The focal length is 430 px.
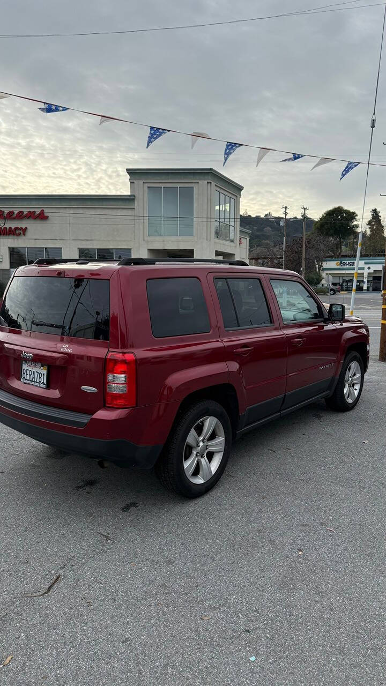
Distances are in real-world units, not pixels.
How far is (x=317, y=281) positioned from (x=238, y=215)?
37.5 meters

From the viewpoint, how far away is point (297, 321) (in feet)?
14.8

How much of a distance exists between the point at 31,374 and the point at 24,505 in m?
0.97

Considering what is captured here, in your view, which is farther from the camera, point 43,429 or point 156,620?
point 43,429

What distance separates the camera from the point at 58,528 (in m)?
2.89

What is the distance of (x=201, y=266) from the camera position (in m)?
3.49

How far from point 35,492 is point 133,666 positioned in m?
1.80

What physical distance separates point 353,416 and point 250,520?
2.88 metres

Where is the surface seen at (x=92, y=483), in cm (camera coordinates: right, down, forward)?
(-82, 114, 352)

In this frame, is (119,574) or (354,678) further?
(119,574)

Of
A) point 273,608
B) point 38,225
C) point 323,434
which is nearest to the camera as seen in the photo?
point 273,608

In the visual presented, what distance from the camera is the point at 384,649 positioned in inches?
77.7

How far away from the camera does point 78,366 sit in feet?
9.36

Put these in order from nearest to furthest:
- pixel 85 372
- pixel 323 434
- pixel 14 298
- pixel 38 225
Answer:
pixel 85 372
pixel 14 298
pixel 323 434
pixel 38 225

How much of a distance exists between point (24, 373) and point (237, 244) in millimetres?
33844

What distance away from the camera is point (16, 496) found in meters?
3.31

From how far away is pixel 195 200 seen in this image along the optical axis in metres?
30.5

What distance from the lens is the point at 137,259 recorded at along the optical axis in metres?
3.04

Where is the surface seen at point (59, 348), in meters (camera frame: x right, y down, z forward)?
(-0.91, 0.04, 2.95)

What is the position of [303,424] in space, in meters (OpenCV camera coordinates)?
(1.29, 0.95, 5.06)

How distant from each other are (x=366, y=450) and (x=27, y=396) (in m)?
3.23

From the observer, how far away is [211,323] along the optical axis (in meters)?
3.39

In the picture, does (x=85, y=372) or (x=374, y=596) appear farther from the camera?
(x=85, y=372)
